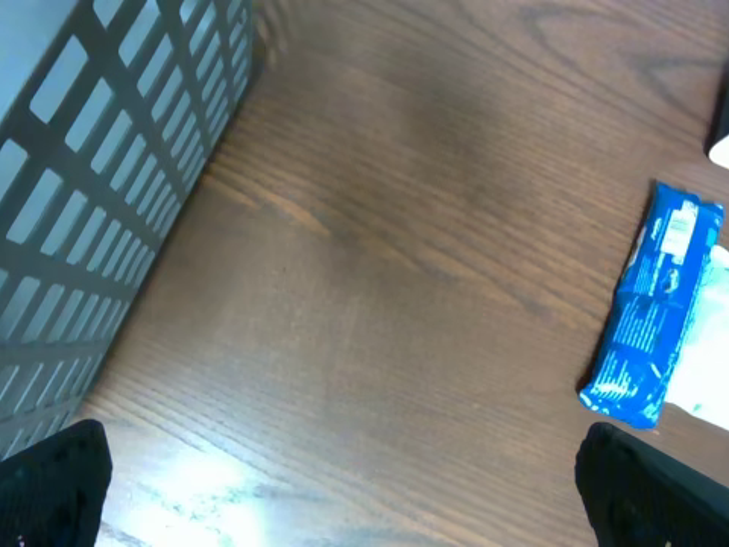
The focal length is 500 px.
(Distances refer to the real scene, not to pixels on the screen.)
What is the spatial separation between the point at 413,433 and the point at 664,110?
0.354 m

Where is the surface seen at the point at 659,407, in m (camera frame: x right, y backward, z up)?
(0.219, -0.375, -0.100)

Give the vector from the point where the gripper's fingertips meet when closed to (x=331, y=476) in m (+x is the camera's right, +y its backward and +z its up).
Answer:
(-0.018, -0.259, -0.112)

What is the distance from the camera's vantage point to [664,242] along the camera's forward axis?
1.291 ft

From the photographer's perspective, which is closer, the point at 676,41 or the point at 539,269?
the point at 539,269

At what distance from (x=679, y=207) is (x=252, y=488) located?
1.277 ft

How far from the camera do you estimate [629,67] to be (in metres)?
0.444

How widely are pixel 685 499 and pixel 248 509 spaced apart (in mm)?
328

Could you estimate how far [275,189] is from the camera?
14.93 inches

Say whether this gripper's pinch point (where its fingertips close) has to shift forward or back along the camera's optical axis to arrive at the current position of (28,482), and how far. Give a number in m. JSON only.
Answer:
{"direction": "back", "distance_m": 0.023}

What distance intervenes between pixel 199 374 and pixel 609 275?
33.2 cm

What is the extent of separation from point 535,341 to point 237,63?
29.9cm

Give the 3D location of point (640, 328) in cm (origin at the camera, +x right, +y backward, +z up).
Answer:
(20.7, -38.0, -4.2)

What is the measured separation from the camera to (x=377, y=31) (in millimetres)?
413

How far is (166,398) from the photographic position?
0.344 m

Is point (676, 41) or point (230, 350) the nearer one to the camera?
point (230, 350)

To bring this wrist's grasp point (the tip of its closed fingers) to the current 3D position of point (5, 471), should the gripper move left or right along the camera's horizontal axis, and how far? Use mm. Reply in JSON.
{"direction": "left", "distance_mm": 47}

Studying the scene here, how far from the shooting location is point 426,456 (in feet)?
1.200

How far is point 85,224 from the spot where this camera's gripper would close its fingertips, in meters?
0.179

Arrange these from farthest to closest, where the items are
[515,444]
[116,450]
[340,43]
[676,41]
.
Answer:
[676,41] > [340,43] > [515,444] > [116,450]

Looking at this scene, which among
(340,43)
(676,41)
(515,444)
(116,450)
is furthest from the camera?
(676,41)

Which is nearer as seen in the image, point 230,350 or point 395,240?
point 230,350

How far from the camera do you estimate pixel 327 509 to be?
0.350 meters

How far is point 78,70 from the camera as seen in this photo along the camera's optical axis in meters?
0.156

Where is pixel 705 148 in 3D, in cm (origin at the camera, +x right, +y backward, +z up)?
(29.7, -44.2, 10.9)

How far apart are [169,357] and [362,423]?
148 mm

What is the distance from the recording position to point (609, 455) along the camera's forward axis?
0.289ft
